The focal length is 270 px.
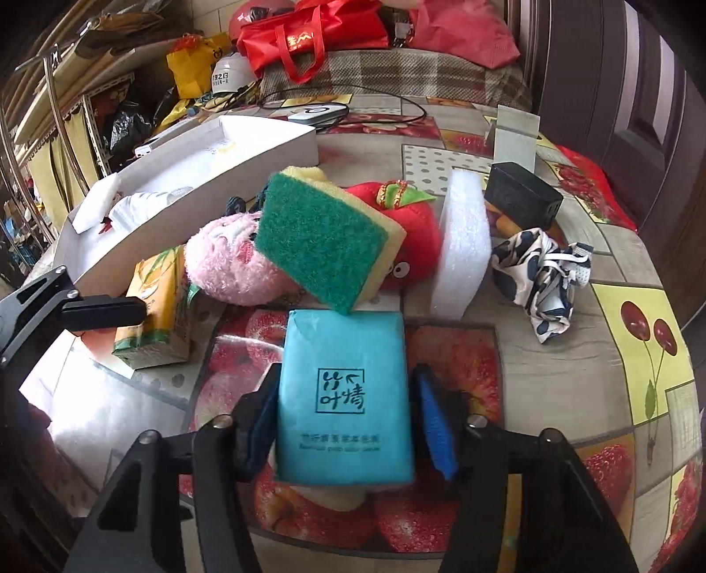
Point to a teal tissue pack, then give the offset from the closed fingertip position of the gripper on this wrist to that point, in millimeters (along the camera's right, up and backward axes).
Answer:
[344,397], offset (-3, 2, 38)

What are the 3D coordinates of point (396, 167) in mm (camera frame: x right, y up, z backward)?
(48, 134, -252)

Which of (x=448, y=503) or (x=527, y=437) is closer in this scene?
(x=527, y=437)

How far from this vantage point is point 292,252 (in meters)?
0.11

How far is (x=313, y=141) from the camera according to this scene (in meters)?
0.23

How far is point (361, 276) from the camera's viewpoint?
0.10 m

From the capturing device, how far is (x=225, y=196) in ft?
0.66

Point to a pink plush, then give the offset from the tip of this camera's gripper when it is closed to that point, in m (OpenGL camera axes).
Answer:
(225, 265), offset (-0.064, 0.054, 0.001)

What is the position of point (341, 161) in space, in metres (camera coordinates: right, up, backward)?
(-0.009, 0.148, -0.265)

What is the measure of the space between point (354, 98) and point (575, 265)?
53.2 centimetres

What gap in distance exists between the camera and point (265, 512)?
0.283 ft

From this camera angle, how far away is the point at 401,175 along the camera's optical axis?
0.24 metres

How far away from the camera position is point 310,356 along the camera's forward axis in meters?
0.10

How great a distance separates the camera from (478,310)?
0.14m

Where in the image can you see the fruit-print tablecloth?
(640, 335)

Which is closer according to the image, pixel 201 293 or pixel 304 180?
pixel 304 180

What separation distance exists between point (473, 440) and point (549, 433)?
2.7cm

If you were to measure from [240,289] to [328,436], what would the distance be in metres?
0.09

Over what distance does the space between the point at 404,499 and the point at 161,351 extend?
0.458 ft

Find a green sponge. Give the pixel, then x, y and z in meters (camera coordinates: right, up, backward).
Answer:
(322, 238), at (-0.010, 0.023, -0.100)

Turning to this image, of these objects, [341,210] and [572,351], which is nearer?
[341,210]
